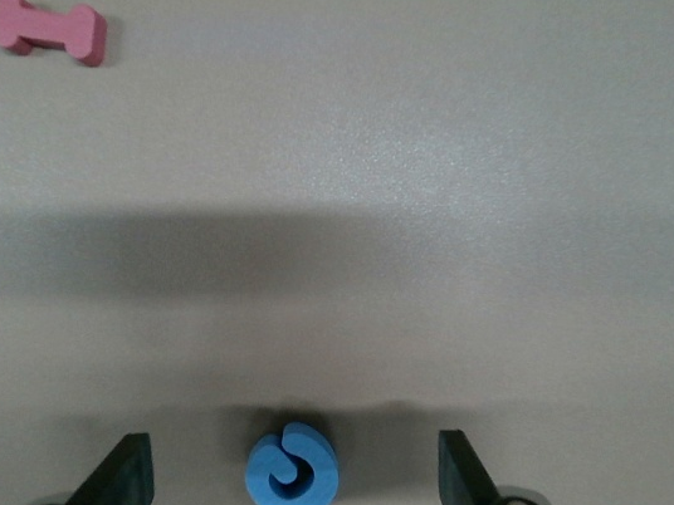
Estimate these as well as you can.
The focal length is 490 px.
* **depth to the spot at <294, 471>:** 6.5 in
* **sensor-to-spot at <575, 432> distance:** 6.9 in
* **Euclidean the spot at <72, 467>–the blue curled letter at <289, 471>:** 3.1 in
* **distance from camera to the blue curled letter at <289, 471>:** 6.5 in
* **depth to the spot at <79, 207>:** 6.5 in
